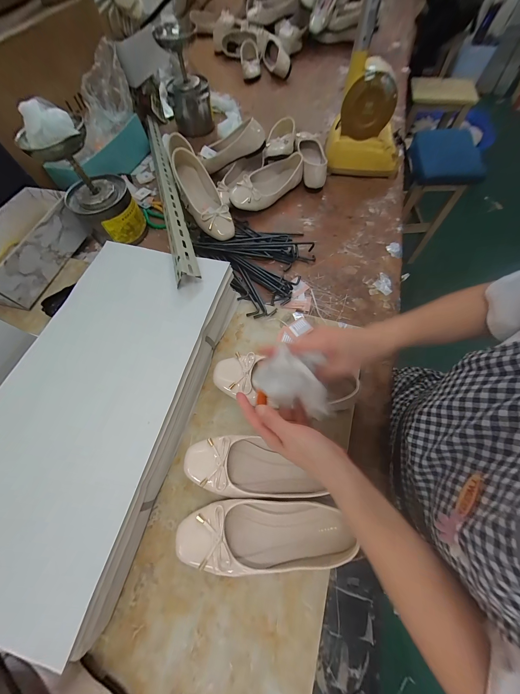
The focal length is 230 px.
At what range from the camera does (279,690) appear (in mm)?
283

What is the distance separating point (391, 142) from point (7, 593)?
1079 mm

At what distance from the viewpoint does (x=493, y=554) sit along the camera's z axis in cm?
15.7

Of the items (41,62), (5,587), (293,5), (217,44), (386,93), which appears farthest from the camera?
(217,44)

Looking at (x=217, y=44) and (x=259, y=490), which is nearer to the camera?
(x=259, y=490)

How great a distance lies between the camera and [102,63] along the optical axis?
61.2cm

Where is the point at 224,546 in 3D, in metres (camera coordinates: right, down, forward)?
(-0.047, 0.261, 0.306)

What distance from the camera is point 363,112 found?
0.568m

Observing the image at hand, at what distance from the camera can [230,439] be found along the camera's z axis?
1.191 ft

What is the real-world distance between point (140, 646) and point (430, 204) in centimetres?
175.3

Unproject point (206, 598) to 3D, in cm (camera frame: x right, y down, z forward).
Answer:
(-7.2, 33.9, 31.5)

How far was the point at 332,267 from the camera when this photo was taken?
55.8 centimetres

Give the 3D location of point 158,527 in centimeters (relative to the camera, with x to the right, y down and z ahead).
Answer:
(-15.2, 26.9, 34.8)

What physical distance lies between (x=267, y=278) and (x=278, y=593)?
53.3 cm

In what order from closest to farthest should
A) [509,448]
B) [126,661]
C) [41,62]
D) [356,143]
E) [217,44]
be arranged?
1. [509,448]
2. [126,661]
3. [356,143]
4. [41,62]
5. [217,44]

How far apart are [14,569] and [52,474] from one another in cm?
11.1

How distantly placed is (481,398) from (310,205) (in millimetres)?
623

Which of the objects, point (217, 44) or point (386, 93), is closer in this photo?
point (386, 93)

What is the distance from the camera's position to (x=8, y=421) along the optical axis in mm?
360

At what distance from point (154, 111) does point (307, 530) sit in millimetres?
1320

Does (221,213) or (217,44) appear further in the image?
(217,44)

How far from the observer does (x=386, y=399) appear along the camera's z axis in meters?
0.421

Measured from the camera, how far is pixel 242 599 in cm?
31.3
